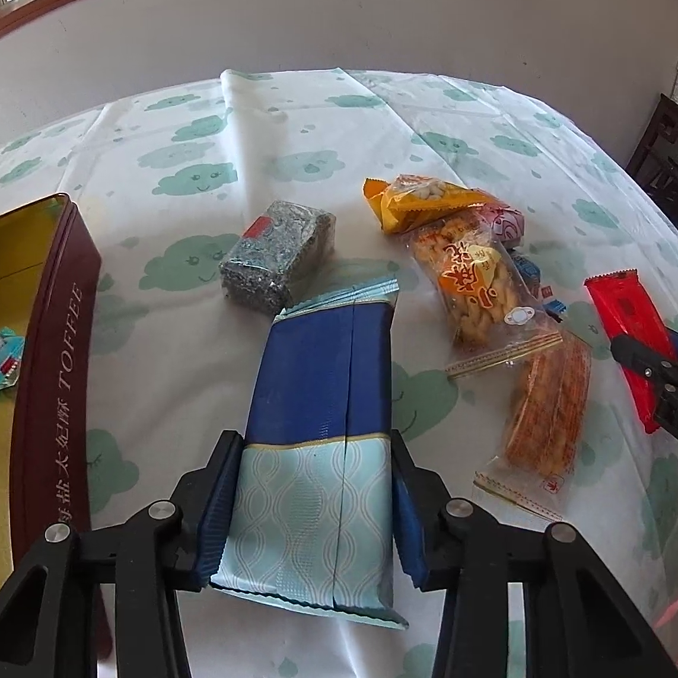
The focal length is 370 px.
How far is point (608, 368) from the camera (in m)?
0.169
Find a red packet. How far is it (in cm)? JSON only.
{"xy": [616, 311], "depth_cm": 17.1}
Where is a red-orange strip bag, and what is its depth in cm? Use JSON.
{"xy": [551, 412], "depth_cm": 13.4}
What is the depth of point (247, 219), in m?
0.214
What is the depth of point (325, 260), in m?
0.199
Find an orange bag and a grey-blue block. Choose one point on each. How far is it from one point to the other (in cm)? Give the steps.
Orange bag: pixel (420, 199), depth ≈ 17.5 cm
Grey-blue block: pixel (278, 255), depth ≈ 16.6 cm
Difference across the image ≈ 8.1 cm
Depth difference = 17.5 − 16.6 = 0.9 cm
Total distance = √(difference across the image² + depth difference²) = √(8.1² + 0.9²) = 8.1 cm
